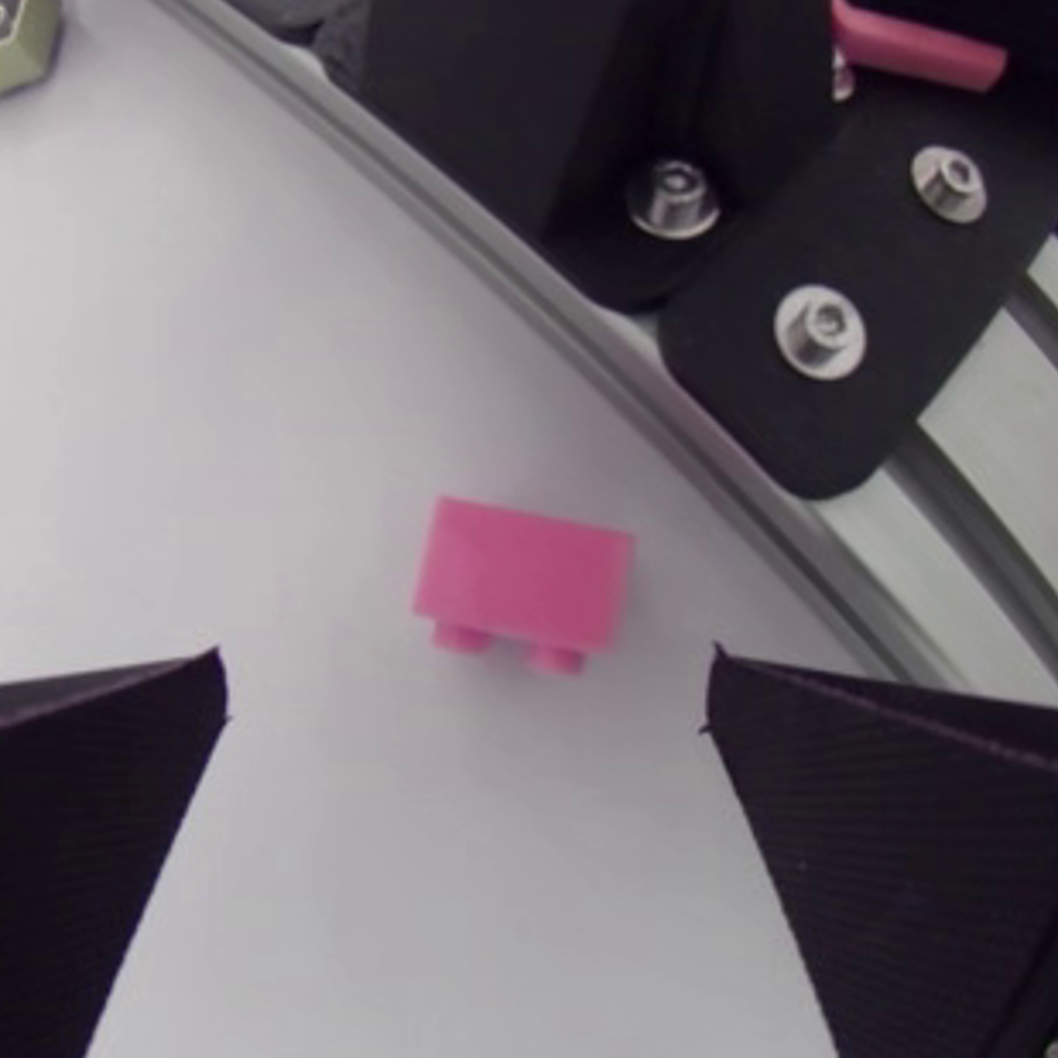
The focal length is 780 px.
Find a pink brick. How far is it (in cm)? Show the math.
Location: (522, 570)
Opposite edges: (421, 569), (623, 609)
Size in pixels = √((623 - 421)² + (609 - 569)²) = 206 px
True size ≈ 3.2 cm
Distance from the camera = focal length × true size / size in pixels = 780 × 3.2 / 206 = 12.1 cm
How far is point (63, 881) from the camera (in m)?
0.061
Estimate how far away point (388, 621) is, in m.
0.150
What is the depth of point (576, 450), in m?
0.151
